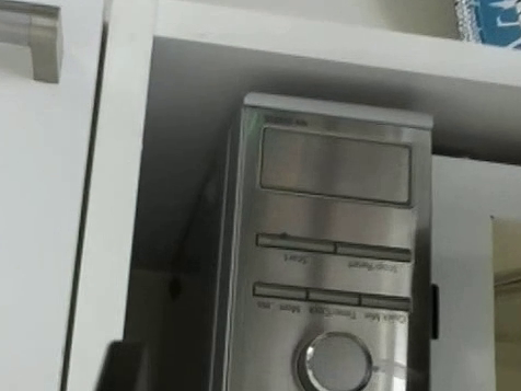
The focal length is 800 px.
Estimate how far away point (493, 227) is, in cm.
39.7
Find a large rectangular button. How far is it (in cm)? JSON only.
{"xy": [271, 241], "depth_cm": 33.4}
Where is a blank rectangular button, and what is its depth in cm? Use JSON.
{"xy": [349, 249], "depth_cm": 33.7}
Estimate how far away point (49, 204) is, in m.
0.317
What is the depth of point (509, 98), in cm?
37.0
